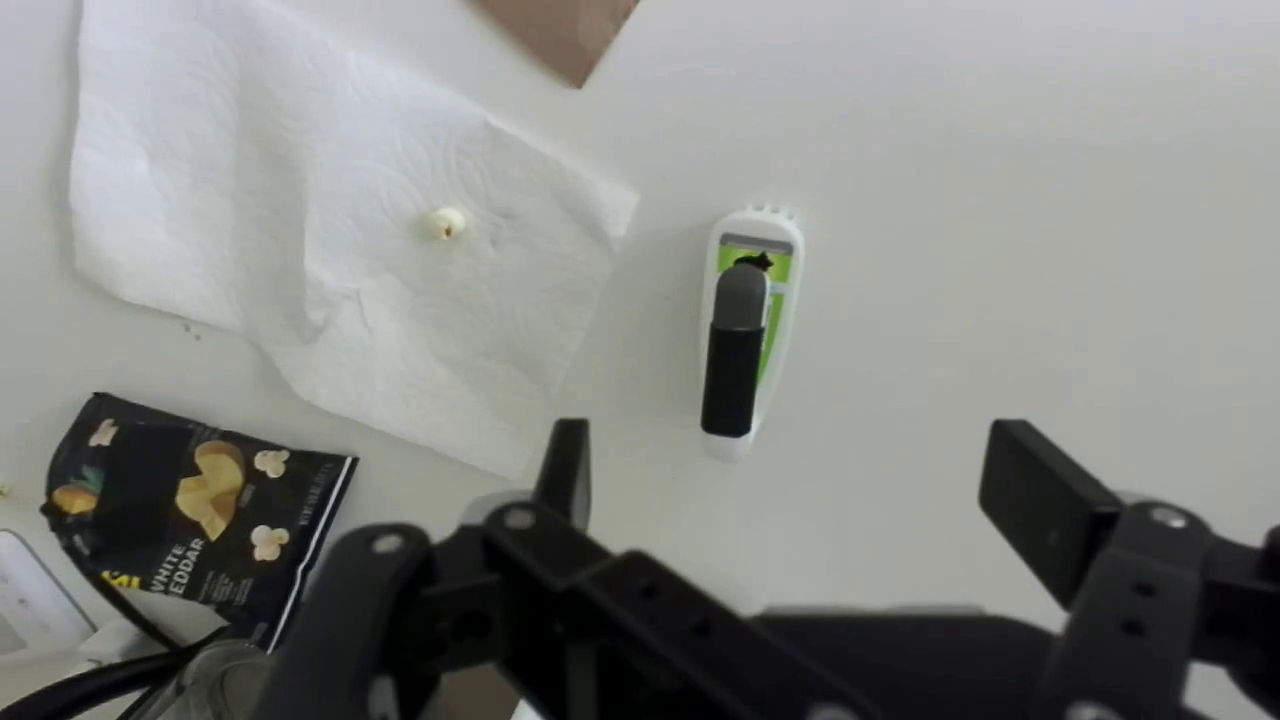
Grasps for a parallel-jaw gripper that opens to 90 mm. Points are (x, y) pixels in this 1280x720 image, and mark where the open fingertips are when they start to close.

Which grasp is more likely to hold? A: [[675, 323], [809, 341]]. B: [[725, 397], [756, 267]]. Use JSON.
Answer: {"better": "A", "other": "too_narrow"}

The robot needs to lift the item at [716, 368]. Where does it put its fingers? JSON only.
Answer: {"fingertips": [[690, 327], [792, 343]]}

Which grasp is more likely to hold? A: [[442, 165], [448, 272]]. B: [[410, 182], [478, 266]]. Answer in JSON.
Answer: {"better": "A", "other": "blocked"}

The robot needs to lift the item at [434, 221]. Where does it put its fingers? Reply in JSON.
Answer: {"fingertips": [[440, 183], [454, 257]]}

